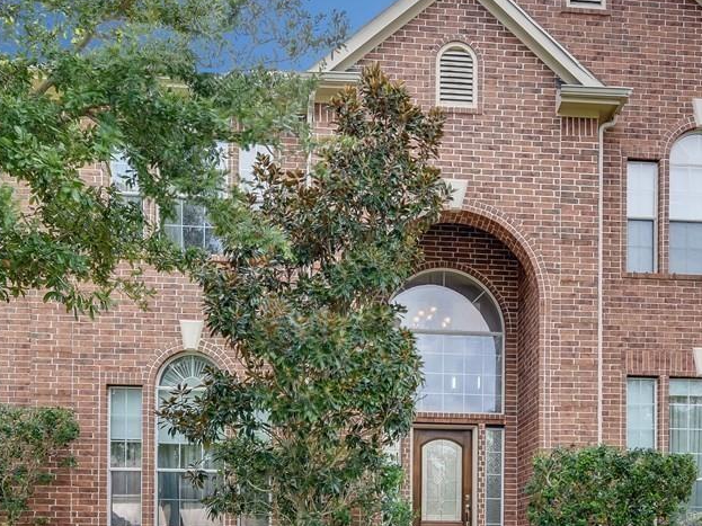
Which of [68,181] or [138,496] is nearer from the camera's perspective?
[68,181]

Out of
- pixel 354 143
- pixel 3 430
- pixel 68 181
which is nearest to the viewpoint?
pixel 68 181

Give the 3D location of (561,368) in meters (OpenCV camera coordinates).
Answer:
(2.94, 1.48, 13.99)

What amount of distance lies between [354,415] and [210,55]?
499 cm

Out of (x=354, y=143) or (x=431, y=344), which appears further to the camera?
(x=431, y=344)

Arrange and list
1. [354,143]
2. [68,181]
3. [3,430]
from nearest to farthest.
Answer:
1. [68,181]
2. [354,143]
3. [3,430]

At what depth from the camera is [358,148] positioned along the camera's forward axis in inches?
472

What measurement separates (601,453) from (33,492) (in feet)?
25.0

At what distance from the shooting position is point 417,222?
12.3 metres

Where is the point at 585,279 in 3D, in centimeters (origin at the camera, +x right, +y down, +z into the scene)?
(332, 24, 1423)

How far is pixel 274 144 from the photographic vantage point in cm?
852

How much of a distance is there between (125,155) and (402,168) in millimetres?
4213

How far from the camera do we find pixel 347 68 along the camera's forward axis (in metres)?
14.5

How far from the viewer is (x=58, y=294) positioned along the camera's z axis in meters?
8.54

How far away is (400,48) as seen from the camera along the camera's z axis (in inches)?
571

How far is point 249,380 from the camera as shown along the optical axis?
12335mm

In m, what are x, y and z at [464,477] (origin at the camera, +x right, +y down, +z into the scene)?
(1.73, 3.25, 15.33)

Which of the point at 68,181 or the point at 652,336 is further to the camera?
the point at 652,336

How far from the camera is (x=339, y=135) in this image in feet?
37.2

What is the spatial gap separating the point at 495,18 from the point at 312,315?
19.0 ft

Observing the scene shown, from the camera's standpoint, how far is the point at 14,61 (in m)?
8.10

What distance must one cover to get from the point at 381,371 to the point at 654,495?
4.06m

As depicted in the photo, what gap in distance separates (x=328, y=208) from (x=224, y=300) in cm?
159
